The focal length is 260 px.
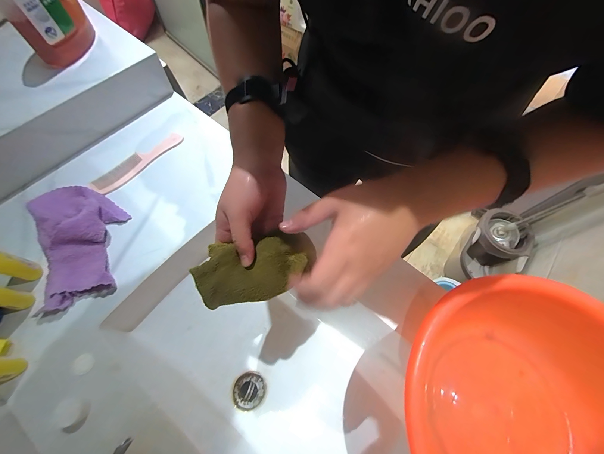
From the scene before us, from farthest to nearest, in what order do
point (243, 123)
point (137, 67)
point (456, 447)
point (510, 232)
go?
point (510, 232), point (137, 67), point (456, 447), point (243, 123)

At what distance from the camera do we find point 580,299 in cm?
36.3

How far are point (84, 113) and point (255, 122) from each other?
0.46 metres

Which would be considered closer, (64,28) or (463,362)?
(463,362)

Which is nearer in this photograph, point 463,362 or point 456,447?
point 456,447

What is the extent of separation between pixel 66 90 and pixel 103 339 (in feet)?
1.59

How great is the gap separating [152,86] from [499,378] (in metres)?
0.90

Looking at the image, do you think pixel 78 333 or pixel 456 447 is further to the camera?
pixel 78 333

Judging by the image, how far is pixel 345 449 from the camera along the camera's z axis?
18.04 inches

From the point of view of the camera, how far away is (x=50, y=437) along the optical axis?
363mm

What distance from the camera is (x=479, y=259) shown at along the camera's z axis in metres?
1.30

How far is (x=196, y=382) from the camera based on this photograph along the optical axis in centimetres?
50.7

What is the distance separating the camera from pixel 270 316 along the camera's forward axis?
578mm

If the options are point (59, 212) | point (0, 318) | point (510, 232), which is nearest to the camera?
point (0, 318)

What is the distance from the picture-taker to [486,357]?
0.45 metres

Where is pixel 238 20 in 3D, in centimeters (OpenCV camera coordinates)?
(-8.5, -27.4, 34.6)

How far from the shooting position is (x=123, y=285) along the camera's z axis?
0.46 meters

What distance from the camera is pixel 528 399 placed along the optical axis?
1.379 ft

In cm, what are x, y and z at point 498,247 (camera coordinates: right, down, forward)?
(88.9, 9.3, 117.5)

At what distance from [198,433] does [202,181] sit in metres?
0.49

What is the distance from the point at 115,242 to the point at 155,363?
23.8 cm

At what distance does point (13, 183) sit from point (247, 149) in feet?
1.79

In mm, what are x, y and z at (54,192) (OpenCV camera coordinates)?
(-492, -68, 517)
